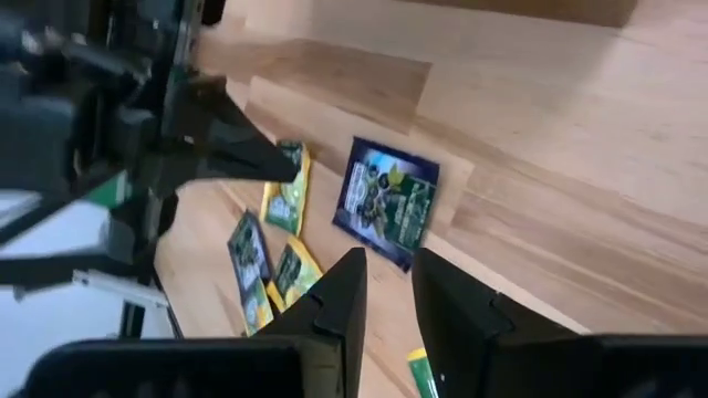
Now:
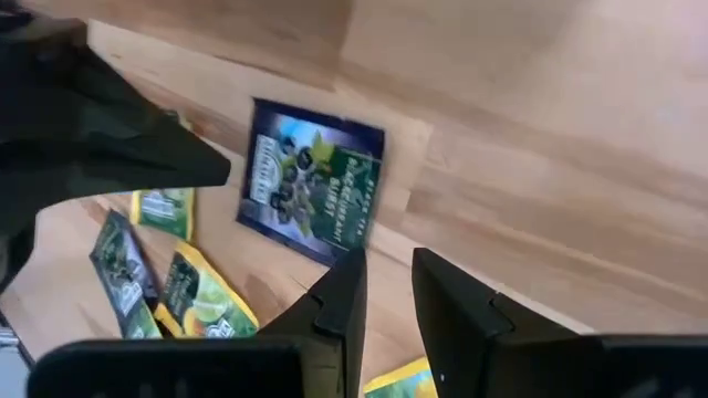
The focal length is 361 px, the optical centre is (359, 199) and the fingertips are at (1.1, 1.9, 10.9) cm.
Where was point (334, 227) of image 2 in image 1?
[399, 232]
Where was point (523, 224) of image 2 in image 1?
[535, 240]
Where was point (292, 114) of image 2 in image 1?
[379, 149]
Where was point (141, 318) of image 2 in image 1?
[256, 292]
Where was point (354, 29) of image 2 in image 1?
[426, 91]
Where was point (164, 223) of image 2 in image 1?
[281, 222]
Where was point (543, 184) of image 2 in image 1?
[551, 211]
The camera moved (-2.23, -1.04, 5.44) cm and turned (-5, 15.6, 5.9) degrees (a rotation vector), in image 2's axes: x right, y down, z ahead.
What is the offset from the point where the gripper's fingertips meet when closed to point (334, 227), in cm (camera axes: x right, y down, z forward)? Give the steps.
Same point in image 1: (399, 232)
Lens distortion: small
With the camera's turn undone = (399, 232) rotated by (5, -15.6, -5.9) degrees = (302, 201)
Shift in x = 302 − 334 = -32 px
Pixels from centre = 302 − 359 = -57 px
Depth = (focal length × move right − pixels from centre × move ahead) ÷ shift = (361 × (-2.23) − (-57) × 5.44) ÷ (-32) = (-805.03 − (-310.08)) ÷ (-32) = -494.95 ÷ (-32) = 15.5 cm
Right of the camera = (x − centre x) × depth ÷ focal length = (334 − 359) × 15.5 ÷ 361 = -1.1 cm
Down from the camera = (y − centre y) × depth ÷ focal length = (227 − 199) × 15.5 ÷ 361 = 1.2 cm
Offset = (right, down, depth) − fingertips = (-1.1, 1.2, 15.5) − (1.1, 1.9, 10.9) = (-2.2, -0.7, 4.6) cm
Between the fingers? no
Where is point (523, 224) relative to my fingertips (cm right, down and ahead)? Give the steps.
Same point in image 1: (535, 240)
Lens distortion: small
With the camera's turn undone = (535, 240) rotated by (5, -15.6, -5.9) degrees = (426, 194)
Shift in x = 426 − 523 = -97 px
Pixels from centre = 426 − 359 = 67 px
Depth = (focal length × move right − pixels from centre × move ahead) ÷ shift = (361 × (-2.23) − 67 × 5.44) ÷ (-97) = (-805.03 − 364.48) ÷ (-97) = -1169.51 ÷ (-97) = 12.1 cm
Right of the camera = (x − centre x) × depth ÷ focal length = (523 − 359) × 12.1 ÷ 361 = 5.5 cm
Down from the camera = (y − centre y) × depth ÷ focal length = (224 − 199) × 12.1 ÷ 361 = 0.8 cm
Offset = (right, down, depth) − fingertips = (5.5, 0.8, 12.1) − (1.1, 1.9, 10.9) = (4.4, -1.1, 1.2) cm
Between the fingers? maybe
